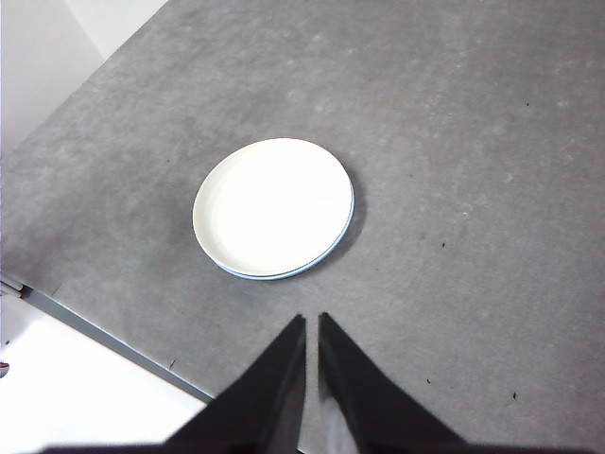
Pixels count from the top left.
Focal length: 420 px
Could you tell me how far apart the spot at (221, 361) and the white plate @ (271, 206) really are in cm? A rough figure will do. Just the number.
20

Looking at this photo, what's the depth of the white plate @ (271, 206) in cm? A rough figure will do. Just the number.
55

camera to the spot at (453, 97) distance pls
In cm, please. A rough figure will do. Just the number.
59

By how much does the camera's distance to the spot at (311, 33) exceed its distance to the spot at (564, 112) in cm? A rough figure will do. Just the number.
22

Please report the distance between the lens and the spot at (221, 361). In cm, please. A rough figure will do. Just the number.
47

What distance separates the spot at (199, 38) from the camera in cm? A rough figure will do. Just the number.
84

Estimate the depth separation of the spot at (422, 168) relative to the spot at (417, 369). In cm, please. A rough figure will do. Just the number.
13

